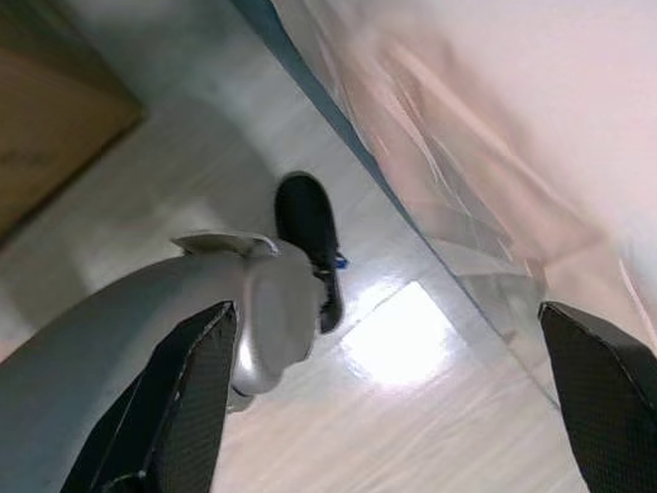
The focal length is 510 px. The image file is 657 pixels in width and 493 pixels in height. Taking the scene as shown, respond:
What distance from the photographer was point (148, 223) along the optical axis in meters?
0.639

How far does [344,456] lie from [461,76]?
587mm

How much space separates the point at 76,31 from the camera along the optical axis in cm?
60.5

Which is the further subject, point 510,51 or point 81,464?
point 510,51

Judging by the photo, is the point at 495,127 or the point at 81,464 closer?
the point at 81,464

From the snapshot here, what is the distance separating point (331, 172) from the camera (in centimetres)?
63.2

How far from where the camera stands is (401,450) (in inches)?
26.83

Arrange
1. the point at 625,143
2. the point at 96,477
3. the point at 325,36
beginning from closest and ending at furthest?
the point at 96,477, the point at 625,143, the point at 325,36

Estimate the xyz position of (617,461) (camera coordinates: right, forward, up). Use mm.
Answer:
(47, 82, -35)

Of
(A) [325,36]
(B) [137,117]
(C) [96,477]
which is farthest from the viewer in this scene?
(B) [137,117]

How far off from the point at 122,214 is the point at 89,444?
60.7cm

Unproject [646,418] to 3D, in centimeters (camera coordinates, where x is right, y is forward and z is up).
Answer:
(4.7, 7.4, -2.5)

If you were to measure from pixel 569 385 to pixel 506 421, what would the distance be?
64.4cm

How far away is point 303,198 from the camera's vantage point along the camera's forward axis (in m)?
0.627

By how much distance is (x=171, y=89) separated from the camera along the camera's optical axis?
0.619m

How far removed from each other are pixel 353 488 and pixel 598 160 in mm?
630

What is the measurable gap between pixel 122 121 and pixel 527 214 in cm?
53.0

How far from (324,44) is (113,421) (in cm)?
23.4

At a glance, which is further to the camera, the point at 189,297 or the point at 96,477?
the point at 189,297

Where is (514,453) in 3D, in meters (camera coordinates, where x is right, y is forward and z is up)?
(0.252, 0.683, -0.279)

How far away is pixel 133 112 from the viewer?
2.012 ft

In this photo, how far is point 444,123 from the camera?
0.725 ft

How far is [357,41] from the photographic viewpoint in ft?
0.773
